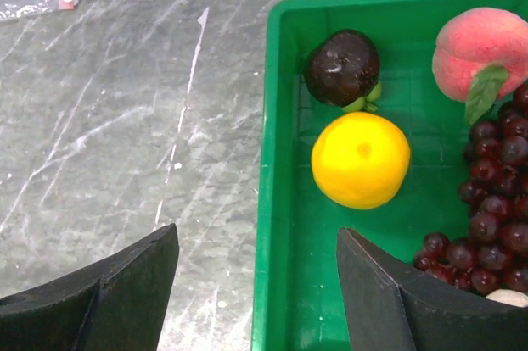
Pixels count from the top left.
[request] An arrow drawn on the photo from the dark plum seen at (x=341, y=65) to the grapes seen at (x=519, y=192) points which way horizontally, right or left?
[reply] right
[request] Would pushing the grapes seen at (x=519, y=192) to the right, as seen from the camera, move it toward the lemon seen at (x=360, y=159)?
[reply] no
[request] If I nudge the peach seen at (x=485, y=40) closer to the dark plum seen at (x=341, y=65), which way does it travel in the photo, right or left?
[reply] left
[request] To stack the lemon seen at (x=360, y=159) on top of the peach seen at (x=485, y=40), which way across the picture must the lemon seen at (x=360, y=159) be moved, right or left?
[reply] right
